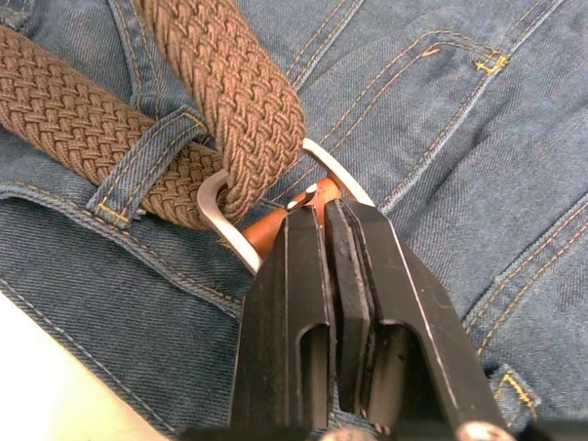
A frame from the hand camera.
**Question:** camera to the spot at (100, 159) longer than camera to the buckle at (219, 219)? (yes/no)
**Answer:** Yes.

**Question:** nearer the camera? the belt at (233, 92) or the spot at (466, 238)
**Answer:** belt at (233, 92)

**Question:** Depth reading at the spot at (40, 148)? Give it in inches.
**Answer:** 5.1

